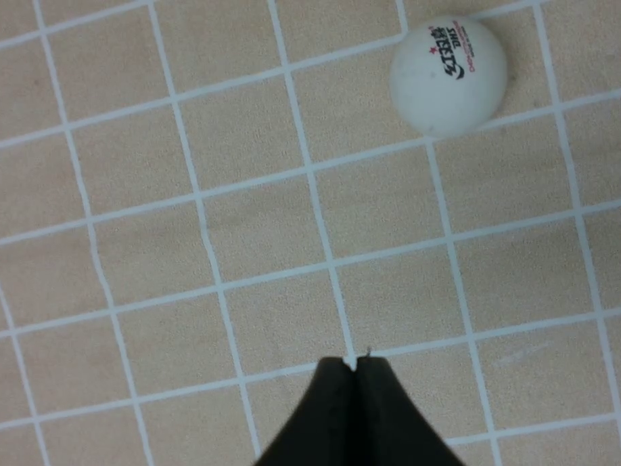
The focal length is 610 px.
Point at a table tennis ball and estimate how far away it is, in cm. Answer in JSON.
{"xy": [447, 76], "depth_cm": 19.4}
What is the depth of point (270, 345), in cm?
24.9
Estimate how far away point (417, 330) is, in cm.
24.0
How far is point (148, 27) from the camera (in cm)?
24.4
